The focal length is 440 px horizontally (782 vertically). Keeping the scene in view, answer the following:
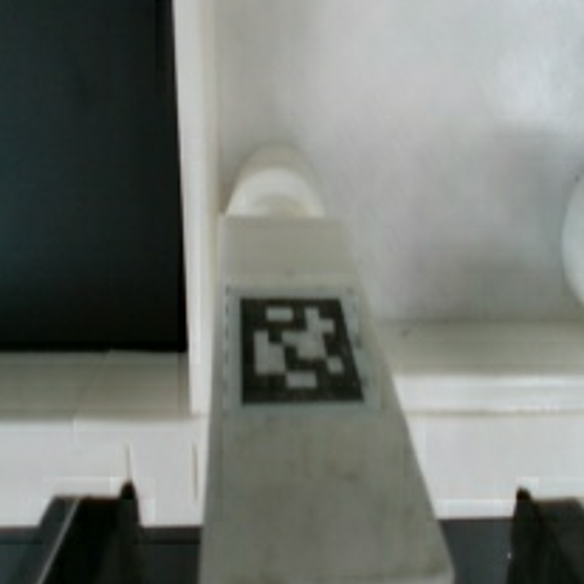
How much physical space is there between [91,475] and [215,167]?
0.07 meters

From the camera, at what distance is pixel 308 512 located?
6.1cm

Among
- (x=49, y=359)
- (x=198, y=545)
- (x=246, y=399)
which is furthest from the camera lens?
(x=198, y=545)

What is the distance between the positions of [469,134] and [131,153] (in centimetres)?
11.3

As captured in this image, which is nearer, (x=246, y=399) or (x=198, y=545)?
(x=246, y=399)

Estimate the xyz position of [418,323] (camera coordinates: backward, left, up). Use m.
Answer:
(-0.159, -0.045, -0.006)

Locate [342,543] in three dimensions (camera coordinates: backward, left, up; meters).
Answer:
(-0.059, -0.007, -0.019)

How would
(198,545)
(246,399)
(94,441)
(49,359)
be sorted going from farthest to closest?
(198,545)
(49,359)
(94,441)
(246,399)

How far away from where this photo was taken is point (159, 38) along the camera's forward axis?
0.14 m

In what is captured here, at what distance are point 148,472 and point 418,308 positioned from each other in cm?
9.6

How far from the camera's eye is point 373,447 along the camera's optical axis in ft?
0.22

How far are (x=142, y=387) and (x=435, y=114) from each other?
4.30 inches

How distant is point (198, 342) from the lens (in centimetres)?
13.0

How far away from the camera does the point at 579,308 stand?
160 mm

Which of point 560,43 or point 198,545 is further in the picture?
point 198,545

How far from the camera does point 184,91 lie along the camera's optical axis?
119 millimetres

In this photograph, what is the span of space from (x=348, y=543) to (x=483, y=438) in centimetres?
9.5

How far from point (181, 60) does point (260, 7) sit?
0.03m

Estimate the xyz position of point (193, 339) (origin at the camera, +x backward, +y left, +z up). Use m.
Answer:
(-0.131, 0.029, -0.008)

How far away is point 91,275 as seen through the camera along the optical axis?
0.518ft

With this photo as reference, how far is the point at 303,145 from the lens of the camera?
148mm

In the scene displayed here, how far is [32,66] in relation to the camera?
14.4 cm
